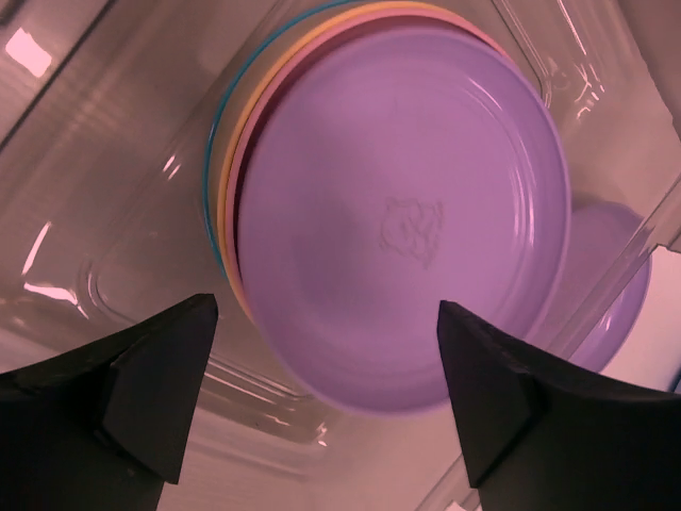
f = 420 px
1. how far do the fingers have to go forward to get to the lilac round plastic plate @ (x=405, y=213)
approx. 7.6 cm
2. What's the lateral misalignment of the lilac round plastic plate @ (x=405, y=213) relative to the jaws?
right by 3.9 cm
